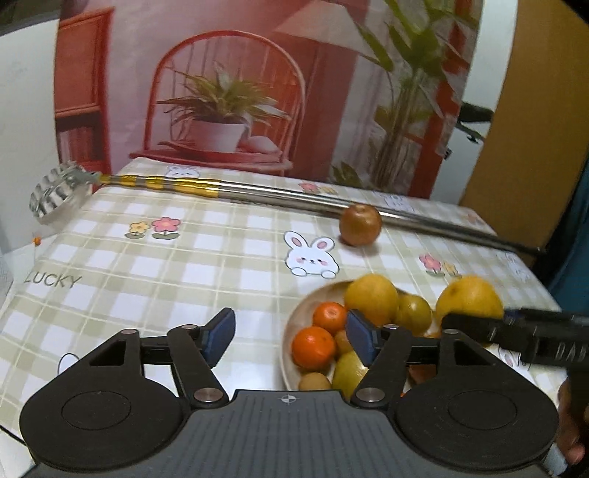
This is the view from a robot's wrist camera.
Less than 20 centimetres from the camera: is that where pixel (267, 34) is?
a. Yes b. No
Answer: b
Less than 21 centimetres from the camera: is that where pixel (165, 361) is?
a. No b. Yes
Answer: b
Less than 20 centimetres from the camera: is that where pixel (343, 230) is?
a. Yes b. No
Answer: b
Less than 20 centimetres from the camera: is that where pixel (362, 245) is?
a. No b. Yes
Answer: a
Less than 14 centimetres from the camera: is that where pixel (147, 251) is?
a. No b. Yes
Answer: a
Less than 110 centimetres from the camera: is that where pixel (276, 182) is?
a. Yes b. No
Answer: a
